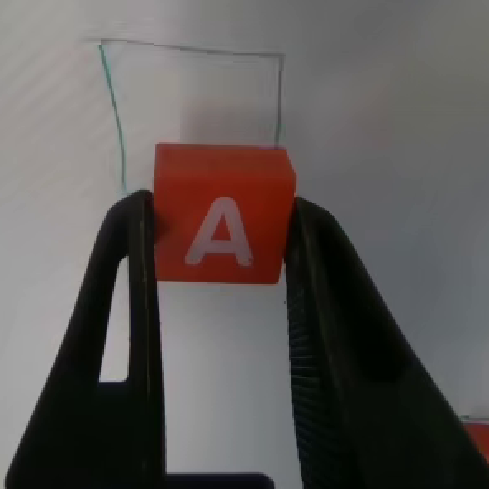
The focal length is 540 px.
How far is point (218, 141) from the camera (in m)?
0.154
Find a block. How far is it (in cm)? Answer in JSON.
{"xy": [220, 187], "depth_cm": 11.8}
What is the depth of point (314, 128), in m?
0.150
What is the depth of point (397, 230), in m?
0.165
